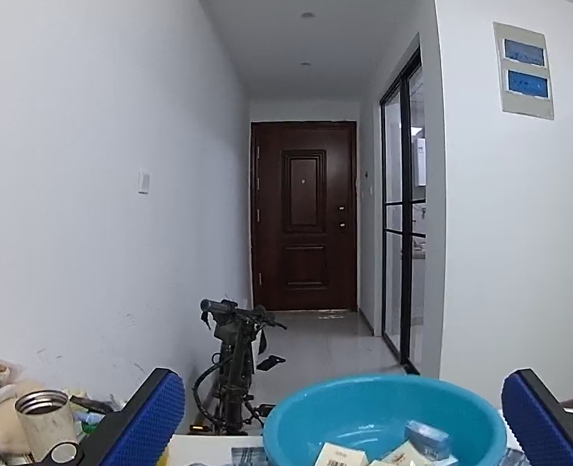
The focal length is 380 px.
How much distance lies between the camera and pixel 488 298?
1608mm

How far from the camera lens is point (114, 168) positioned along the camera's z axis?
115.8 centimetres

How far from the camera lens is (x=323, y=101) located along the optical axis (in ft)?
13.776

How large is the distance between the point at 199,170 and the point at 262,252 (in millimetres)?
2211

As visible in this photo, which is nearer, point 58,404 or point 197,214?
point 58,404

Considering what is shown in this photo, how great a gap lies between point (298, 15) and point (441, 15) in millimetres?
1043

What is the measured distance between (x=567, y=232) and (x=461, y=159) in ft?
2.302

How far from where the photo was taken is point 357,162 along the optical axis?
4.232 m

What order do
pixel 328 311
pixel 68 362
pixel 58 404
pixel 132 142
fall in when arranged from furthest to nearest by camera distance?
pixel 328 311
pixel 132 142
pixel 68 362
pixel 58 404

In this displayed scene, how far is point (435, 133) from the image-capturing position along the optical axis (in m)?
1.705

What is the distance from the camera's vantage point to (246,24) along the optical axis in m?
2.394

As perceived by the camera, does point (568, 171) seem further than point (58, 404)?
Yes

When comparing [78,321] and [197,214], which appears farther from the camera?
[197,214]

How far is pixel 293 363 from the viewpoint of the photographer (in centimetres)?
285.4

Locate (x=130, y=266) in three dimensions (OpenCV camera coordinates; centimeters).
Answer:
(-56.3, 11.2, 128.8)

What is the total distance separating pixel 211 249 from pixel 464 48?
192.4 cm

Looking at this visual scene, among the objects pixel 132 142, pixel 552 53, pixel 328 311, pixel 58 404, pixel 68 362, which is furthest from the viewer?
pixel 328 311

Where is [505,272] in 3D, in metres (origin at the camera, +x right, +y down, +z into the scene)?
(1.034, 0.179, 1.596)

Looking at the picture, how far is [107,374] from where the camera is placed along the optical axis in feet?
3.374

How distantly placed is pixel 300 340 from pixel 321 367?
677mm

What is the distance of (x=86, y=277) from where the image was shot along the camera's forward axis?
98.0cm

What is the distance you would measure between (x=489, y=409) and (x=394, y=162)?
2745 millimetres

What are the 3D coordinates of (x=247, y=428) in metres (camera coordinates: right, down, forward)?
(-0.234, 1.027, 1.838)
